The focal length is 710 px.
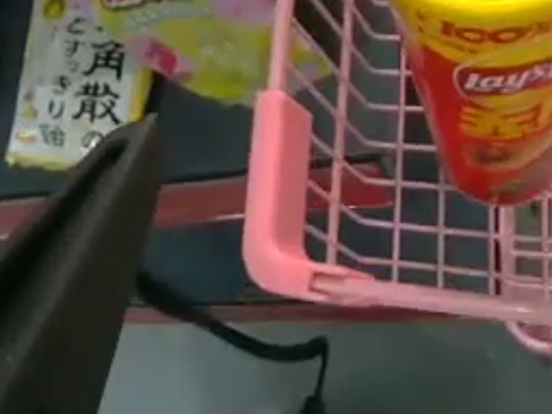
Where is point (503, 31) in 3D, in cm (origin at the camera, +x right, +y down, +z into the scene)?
(5.7, -4.4, 17.1)

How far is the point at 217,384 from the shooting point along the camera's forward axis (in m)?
1.064

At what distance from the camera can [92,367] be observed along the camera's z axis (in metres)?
0.098

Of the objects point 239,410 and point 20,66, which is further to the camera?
point 239,410

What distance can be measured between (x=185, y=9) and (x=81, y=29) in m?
0.193

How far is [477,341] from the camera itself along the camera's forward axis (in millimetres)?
947

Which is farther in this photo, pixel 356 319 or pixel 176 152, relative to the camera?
pixel 356 319

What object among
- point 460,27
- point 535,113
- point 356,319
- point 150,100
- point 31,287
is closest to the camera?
point 31,287

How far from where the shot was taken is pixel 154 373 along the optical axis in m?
1.119

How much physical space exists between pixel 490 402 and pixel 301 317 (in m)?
0.281

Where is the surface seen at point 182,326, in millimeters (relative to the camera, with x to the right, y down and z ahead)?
(-132, 175, 1102)

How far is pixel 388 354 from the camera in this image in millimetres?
994

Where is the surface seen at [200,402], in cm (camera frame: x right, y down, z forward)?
(-10.3, 28.0, 107.4)

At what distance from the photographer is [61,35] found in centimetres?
62.6

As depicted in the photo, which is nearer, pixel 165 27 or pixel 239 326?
pixel 165 27

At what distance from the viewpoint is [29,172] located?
2.124ft

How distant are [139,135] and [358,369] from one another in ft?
3.068

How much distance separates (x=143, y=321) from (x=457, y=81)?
3.235ft

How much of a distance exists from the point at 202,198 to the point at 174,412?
1.956ft

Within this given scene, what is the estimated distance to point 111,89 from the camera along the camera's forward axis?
594 mm

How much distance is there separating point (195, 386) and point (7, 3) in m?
0.604

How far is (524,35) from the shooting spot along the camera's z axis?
0.172 meters

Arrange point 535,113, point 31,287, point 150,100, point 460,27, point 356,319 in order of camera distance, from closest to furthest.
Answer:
point 31,287
point 460,27
point 535,113
point 150,100
point 356,319
